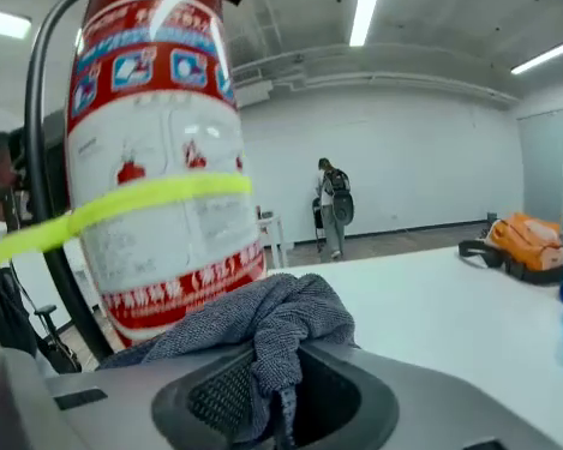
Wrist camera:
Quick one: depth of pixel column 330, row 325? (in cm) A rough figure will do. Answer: 9 centimeters
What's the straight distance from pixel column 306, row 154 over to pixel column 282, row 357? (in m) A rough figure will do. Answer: 3.65 meters
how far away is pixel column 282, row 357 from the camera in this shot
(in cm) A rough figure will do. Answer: 7 centimeters
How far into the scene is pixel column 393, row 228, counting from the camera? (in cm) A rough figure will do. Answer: 337 centimeters
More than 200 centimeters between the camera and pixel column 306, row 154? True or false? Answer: true
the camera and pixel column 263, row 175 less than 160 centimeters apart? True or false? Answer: false
